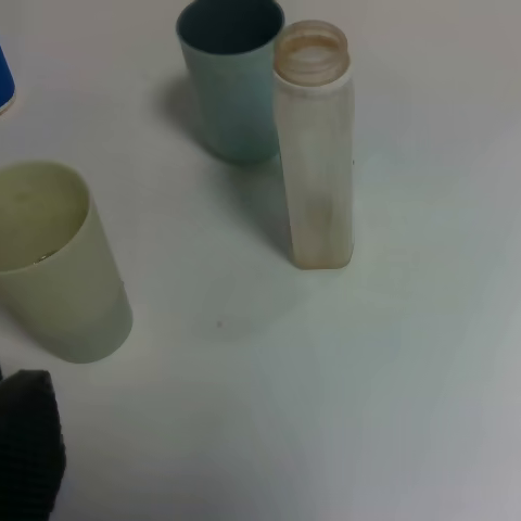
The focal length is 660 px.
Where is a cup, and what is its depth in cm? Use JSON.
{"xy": [42, 266], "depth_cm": 28.9}
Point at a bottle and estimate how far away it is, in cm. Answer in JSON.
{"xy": [315, 162], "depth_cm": 33.9}
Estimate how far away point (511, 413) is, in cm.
35.1
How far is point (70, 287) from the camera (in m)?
0.310
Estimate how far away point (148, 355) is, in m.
0.372
